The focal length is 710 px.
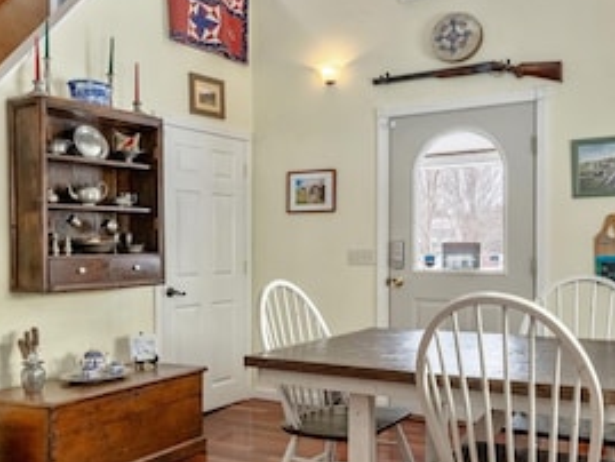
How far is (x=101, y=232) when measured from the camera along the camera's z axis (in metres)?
4.08

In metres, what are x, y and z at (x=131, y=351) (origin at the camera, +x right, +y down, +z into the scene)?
(-0.99, 0.67, 4.05)

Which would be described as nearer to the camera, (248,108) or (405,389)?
(405,389)

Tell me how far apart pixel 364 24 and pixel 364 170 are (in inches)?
40.6

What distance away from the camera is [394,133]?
4.83 meters

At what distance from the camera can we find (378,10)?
4.91m

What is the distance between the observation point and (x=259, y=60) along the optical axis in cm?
542

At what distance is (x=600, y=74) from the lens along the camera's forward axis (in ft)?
13.6

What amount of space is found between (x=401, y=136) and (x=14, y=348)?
272 centimetres

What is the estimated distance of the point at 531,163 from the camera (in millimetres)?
4327

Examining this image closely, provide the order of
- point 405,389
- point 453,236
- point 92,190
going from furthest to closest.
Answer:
point 453,236 > point 92,190 > point 405,389

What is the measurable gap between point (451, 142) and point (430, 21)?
83 centimetres

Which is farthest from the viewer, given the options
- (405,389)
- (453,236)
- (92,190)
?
(453,236)

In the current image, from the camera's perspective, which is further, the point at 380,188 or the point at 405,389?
the point at 380,188

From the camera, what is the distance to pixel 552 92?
14.0 feet

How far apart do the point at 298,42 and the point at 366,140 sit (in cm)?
96

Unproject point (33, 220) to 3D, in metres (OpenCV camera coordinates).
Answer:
(-1.35, -0.05, 3.53)

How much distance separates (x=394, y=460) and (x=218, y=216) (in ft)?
7.13

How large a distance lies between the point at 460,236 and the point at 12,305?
2681 mm

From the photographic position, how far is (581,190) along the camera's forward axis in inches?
164

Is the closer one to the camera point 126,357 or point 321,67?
point 126,357

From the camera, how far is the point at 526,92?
14.2 feet

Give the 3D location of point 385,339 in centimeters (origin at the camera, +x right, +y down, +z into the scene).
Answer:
(32, 44, 292)
